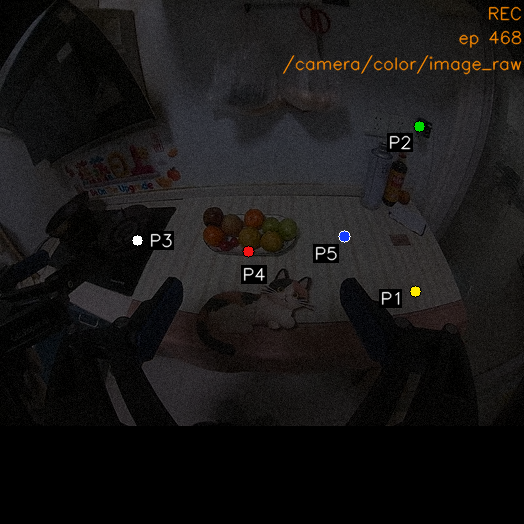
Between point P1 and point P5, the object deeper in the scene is point P5.
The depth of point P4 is 57.6 centimetres.
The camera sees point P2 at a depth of 47.6 centimetres.
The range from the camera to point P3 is 64.9 centimetres.
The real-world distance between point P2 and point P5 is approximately 48.7 centimetres.
